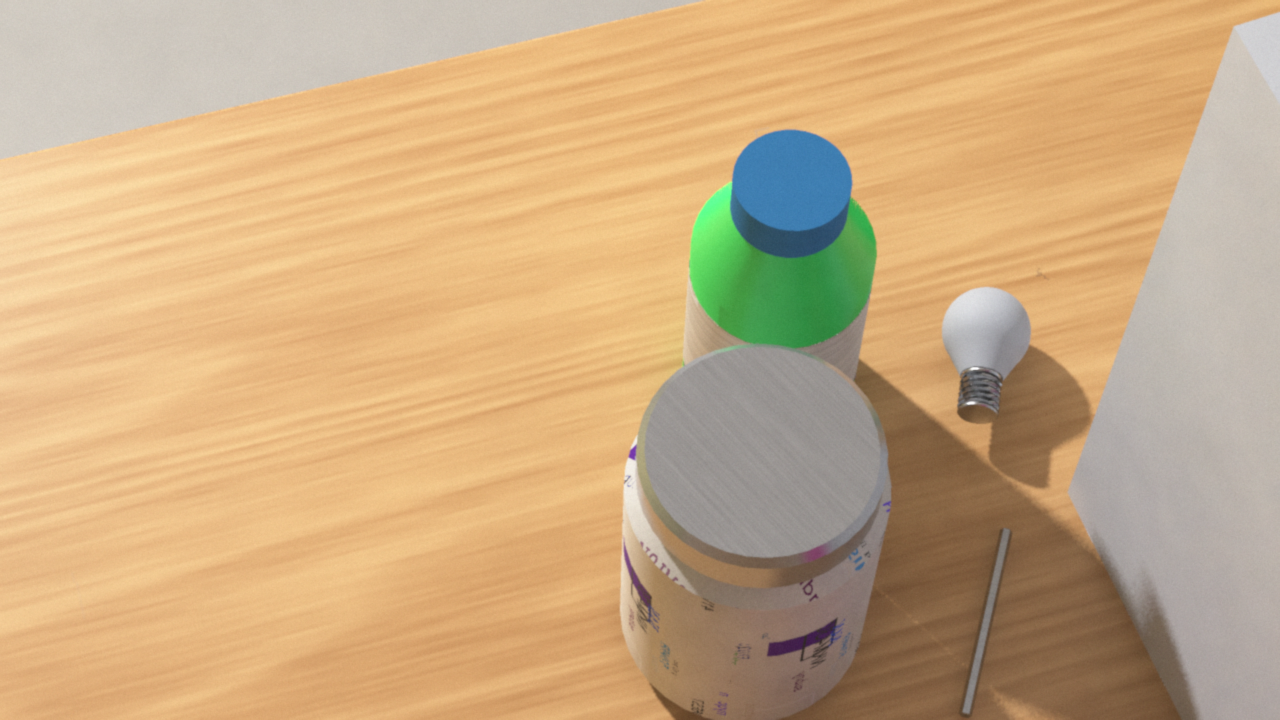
- Compute the depth of the bulb at (x=984, y=348) in camera coordinates. Measure in meters.
- 0.753 meters
- What's the z-distance of the jar at (x=752, y=531) from the camera? Measure in meters.
- 0.637 meters
- Is pixel (x=321, y=18) farther from the camera than the bottle at (x=782, y=255), or is it the other way around?
- pixel (x=321, y=18)
